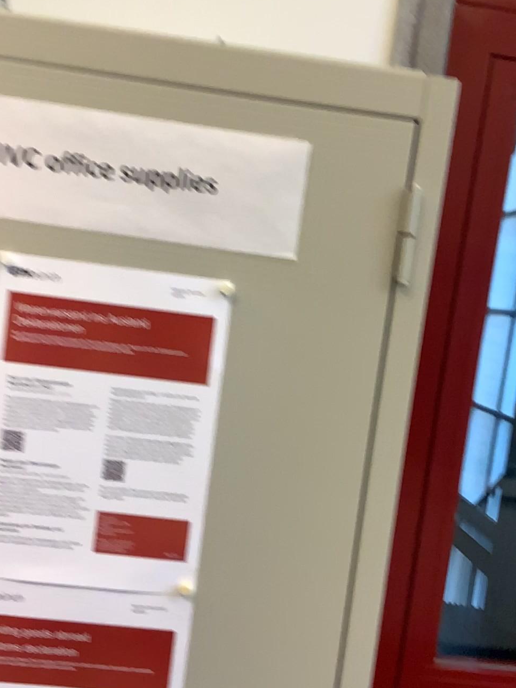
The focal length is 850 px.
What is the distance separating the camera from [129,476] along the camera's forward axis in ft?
2.56

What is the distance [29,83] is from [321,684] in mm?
615

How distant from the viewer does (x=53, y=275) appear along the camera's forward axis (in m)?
0.76

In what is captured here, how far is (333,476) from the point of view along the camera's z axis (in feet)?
2.62

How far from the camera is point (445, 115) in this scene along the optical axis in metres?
0.79

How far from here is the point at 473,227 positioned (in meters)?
1.41

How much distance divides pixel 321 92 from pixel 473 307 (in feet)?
2.51

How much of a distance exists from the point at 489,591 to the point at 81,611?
431 centimetres

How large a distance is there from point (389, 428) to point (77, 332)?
0.30m

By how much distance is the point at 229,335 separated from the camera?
30.7 inches

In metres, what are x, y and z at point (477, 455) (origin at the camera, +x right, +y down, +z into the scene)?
(1.11, 0.57, 4.36)

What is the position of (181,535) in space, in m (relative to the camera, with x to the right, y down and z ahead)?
(-0.07, 0.18, 0.79)

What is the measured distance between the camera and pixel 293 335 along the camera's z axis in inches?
31.0

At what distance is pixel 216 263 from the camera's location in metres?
0.77

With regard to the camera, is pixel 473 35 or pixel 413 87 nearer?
pixel 413 87

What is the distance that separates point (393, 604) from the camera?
4.67 feet

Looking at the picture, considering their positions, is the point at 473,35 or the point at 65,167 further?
the point at 473,35

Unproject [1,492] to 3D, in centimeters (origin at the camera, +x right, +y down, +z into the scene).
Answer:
(-23, 13, 77)

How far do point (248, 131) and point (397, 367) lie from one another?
0.84 ft

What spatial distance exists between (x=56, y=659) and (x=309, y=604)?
24 centimetres
